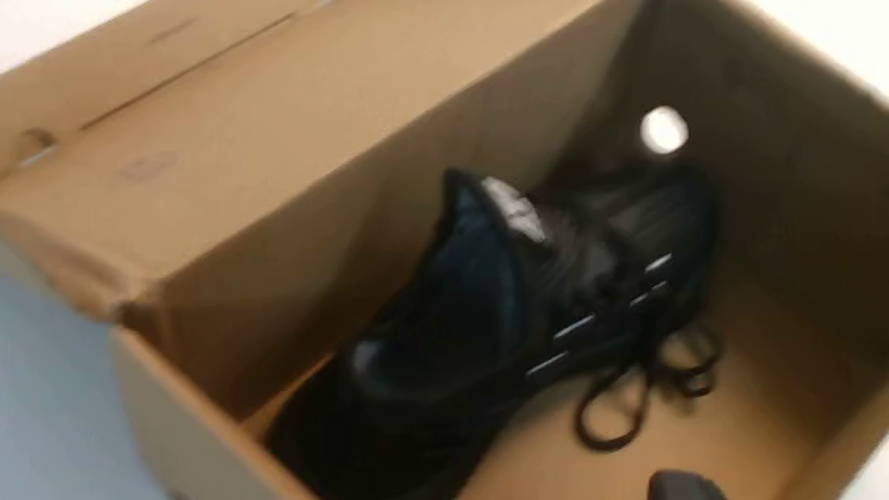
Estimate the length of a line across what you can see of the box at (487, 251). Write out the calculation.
Real span ~ 33.9 cm
Edges: (166, 488), (784, 33)
Apparent span = sqrt((784 - 166)**2 + (488 - 33)**2) = 767 px
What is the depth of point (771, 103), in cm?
47.3
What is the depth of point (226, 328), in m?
0.372
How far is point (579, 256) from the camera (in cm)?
42.6
